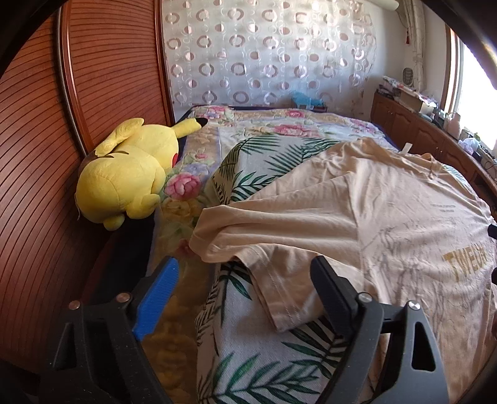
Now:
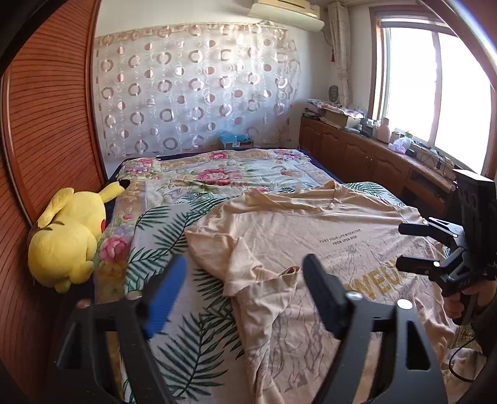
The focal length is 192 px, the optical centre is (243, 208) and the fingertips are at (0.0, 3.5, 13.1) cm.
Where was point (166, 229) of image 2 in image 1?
[280, 157]
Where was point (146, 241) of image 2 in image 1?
[256, 165]
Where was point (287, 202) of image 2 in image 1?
[398, 159]
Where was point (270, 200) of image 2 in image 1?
[385, 153]
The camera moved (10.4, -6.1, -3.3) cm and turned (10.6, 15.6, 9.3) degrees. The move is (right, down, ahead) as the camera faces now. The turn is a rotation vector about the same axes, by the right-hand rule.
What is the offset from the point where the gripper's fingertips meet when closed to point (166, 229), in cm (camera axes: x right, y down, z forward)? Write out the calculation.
Match in image 1: (280, 157)
Lens distortion: too large to triangulate
Depth ≈ 31.2 cm
Right of the camera ≈ -13.4 cm
Down from the camera ≈ 3.7 cm
Offset = (right, down, depth) - fingertips = (-13.4, 3.7, 31.2) - (0.0, 3.5, 13.1) = (-13.4, 0.2, 18.1) cm
Between the fingers? no
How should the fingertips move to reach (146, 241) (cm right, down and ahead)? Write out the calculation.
Match in image 1: (256, 165)
Lens distortion: too large to triangulate
Depth ≈ 28.4 cm
Right of the camera ≈ -16.1 cm
Down from the camera ≈ 5.5 cm
Offset = (right, down, depth) - fingertips = (-16.1, 5.5, 28.4) - (0.0, 3.5, 13.1) = (-16.1, 2.0, 15.3) cm
Between the fingers? no
